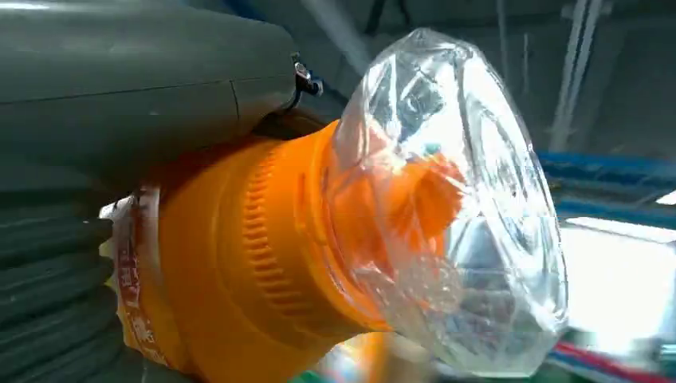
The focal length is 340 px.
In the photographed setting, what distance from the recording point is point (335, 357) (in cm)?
55.5
